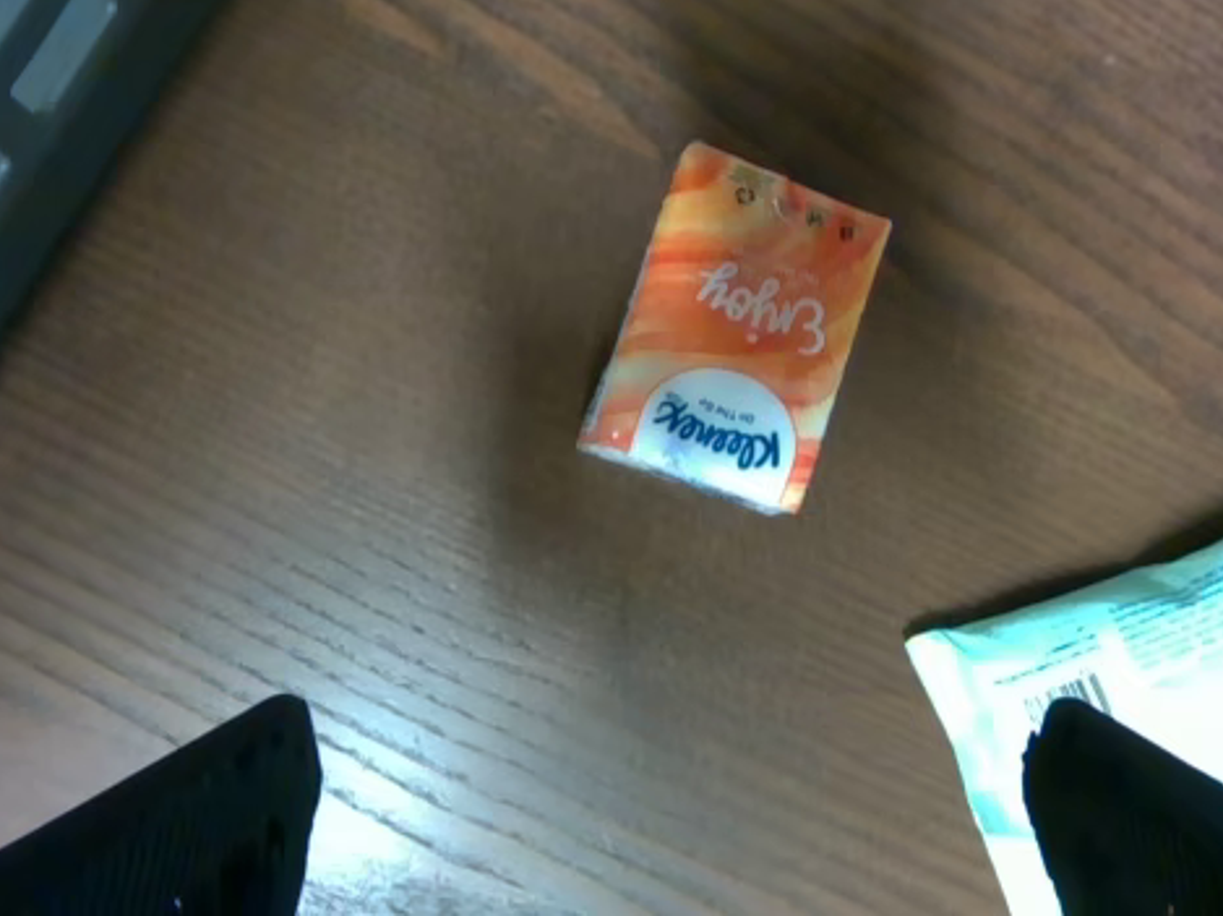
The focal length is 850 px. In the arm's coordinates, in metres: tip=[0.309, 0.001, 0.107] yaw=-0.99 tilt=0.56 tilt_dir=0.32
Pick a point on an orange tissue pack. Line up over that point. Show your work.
Orange tissue pack: at (721, 379)
Going straight down, the gripper lands at: (586, 621)
Offset right in the picture ≈ 0.026 m
Offset up in the picture ≈ 0.057 m
Picture right, in the arm's axes = (cos(yaw), sin(yaw)) = (cos(-0.99), sin(-0.99)) = (0.549, -0.836)
Picture up, in the arm's axes = (-sin(yaw), cos(yaw)) = (0.836, 0.549)
Move = offset right × picture right + offset up × picture up = 0.026 × (0.549, -0.836) + 0.057 × (0.836, 0.549) = (0.062, 0.010) m
New position = tip + move = (0.309, 0.001) + (0.062, 0.010) = (0.371, 0.011) m
Distance to move = √(0.062² + 0.010²) = 0.063 m
Lined up to begin with (within 0.02 m)? 0.063 ≥ 0.02, so no
